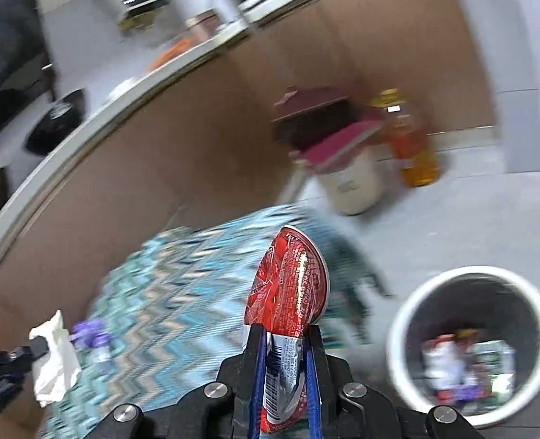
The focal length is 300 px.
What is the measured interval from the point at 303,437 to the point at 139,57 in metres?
1.811

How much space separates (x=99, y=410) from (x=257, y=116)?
1.167 metres

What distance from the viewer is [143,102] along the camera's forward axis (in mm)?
818

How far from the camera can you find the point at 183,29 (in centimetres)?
133.3

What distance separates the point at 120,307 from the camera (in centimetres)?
50.1

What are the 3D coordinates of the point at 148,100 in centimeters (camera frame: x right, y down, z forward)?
(-38.7, -38.7, 83.6)

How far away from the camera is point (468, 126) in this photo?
2.939 ft

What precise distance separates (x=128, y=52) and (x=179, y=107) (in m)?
0.861

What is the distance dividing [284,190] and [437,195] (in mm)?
652

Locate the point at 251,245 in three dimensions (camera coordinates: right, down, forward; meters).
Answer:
(-0.024, 0.033, 0.379)

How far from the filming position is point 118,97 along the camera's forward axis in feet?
2.462

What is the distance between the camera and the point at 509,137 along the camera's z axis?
0.679 m

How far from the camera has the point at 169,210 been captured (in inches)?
34.19

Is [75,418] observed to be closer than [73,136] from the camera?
Yes

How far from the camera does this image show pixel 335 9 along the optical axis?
2.644 feet

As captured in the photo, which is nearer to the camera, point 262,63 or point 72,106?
point 72,106

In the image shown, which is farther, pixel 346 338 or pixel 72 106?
pixel 72 106

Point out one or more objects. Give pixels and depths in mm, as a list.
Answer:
- orange bottle (414, 147): 881 mm
- maroon lid (343, 144): 866 mm
- white round trash bin (474, 339): 407 mm
- purple wrapper (91, 339): 465 mm
